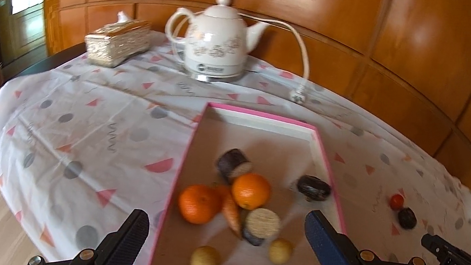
What does the dark fruit near (314,187) measure across?
A. 0.030 m
B. 0.017 m
C. 0.010 m
D. 0.051 m
Answer:
A. 0.030 m
Find the distance between the patterned tablecloth near (70,133) and the camera.
A. 0.261 m
B. 0.081 m
C. 0.469 m
D. 0.145 m
Answer:
A. 0.261 m
How far from the camera would you say the pink-rimmed cardboard tray near (325,160) is?
A. 0.270 m
B. 0.899 m
C. 0.492 m
D. 0.148 m
Answer:
A. 0.270 m
